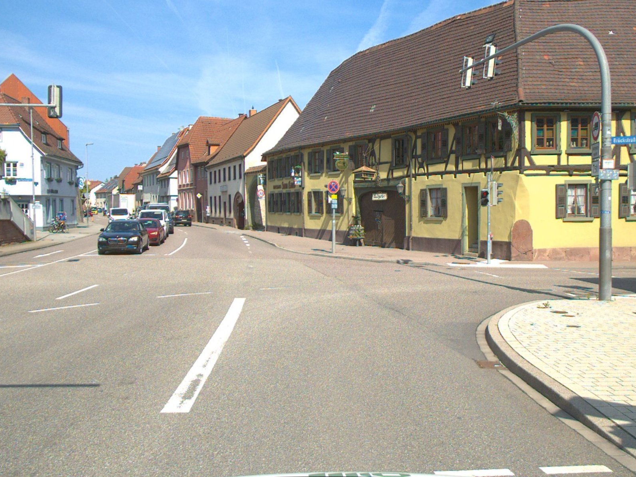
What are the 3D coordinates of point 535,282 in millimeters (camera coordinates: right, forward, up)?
(6453, 18948, -1225)

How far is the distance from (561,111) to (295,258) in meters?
13.0

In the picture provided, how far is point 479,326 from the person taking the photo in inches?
410

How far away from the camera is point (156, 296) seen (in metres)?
14.5

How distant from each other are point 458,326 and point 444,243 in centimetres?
2184

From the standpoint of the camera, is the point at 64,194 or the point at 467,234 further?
the point at 64,194

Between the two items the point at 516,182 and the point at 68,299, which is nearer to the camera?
the point at 68,299

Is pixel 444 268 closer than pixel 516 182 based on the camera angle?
Yes

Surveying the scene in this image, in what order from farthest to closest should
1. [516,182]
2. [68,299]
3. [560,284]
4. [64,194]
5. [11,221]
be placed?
[64,194], [11,221], [516,182], [560,284], [68,299]

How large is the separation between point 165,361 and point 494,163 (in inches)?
921

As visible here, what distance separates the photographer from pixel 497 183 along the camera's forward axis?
94.2 ft

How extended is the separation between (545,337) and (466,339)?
1129mm

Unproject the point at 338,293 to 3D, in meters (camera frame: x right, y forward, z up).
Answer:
(0.50, 15.55, -1.26)

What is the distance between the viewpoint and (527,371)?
22.2 feet

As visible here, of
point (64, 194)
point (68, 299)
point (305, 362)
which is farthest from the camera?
point (64, 194)

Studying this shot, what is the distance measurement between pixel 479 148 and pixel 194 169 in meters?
55.0

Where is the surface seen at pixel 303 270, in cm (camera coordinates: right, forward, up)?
(-49, 2250, -108)

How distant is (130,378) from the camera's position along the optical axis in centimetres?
676

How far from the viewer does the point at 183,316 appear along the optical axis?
1145 centimetres

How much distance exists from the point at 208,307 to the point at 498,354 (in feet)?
20.7

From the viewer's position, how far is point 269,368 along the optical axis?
288 inches

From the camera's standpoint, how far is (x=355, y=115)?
39.4m

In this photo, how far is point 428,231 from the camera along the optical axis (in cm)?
3249
